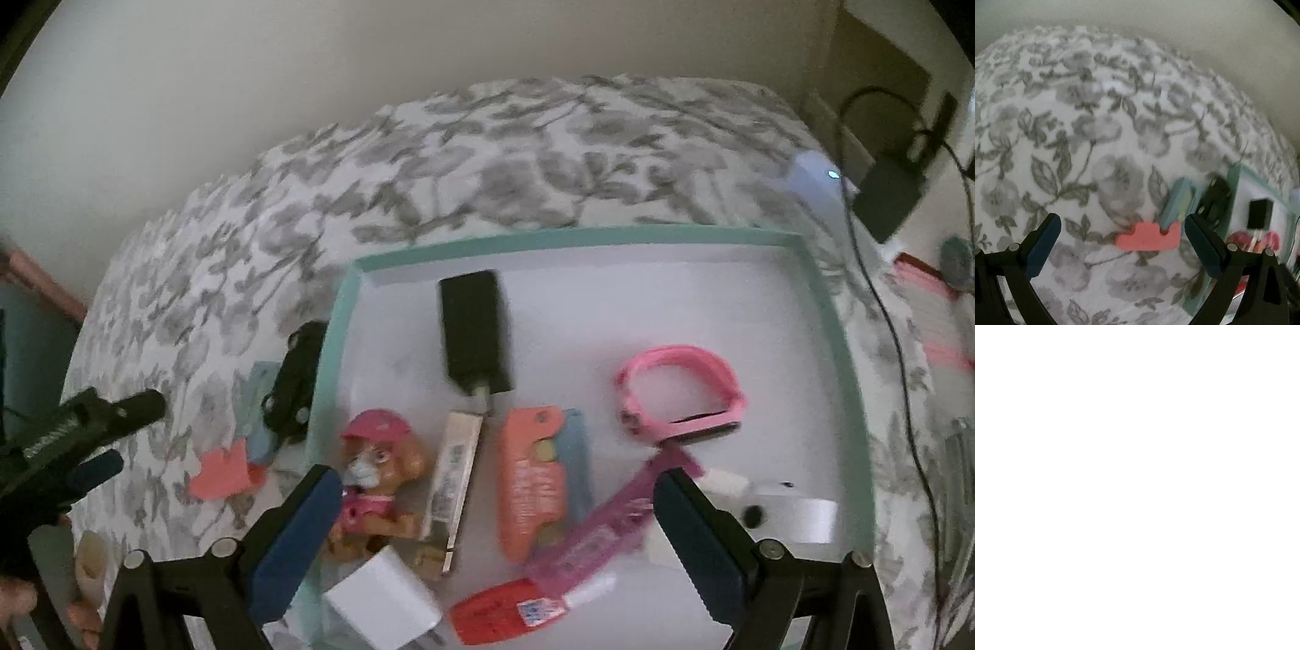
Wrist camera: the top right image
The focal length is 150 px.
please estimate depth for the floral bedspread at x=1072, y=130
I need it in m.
Roughly 0.186 metres from the viewpoint.
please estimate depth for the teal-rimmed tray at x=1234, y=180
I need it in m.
Roughly 0.193 metres from the viewpoint.
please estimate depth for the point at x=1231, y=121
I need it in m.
Roughly 0.257 metres from the viewpoint.
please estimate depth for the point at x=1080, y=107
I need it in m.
Roughly 0.200 metres from the viewpoint.
